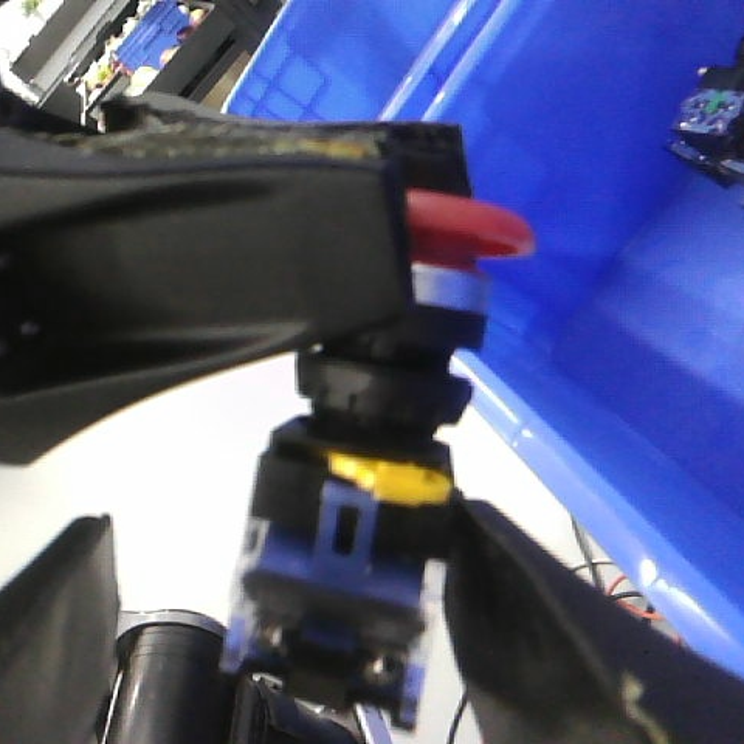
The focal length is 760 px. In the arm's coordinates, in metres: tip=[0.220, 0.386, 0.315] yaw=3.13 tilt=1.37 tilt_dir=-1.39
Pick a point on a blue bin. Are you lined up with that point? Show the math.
Blue bin: pixel (619, 368)
Going straight down, the gripper lands at: (284, 563)
Error right in the image ≈ 0.023 m
Error up in the image ≈ 0.278 m
Image right, in the arm's axes = (cos(yaw), sin(yaw)) = (cos(3.13), sin(3.13)) = (-1.000, 0.012)
Image up, in the arm's axes = (-sin(yaw), cos(yaw)) = (-0.012, -1.000)
Move = error right × image right + error up × image up = 0.023 × (-1.000, 0.012) + 0.278 × (-0.012, -1.000) = (-0.026, -0.278) m
Goal = tip + move = (0.220, 0.386) + (-0.026, -0.278) = (0.194, 0.108) m
Distance to move = √((-0.026)² + (-0.278)²) = 0.279 m
Lined up (within 0.02 m)? 0.279 ≥ 0.02, so no
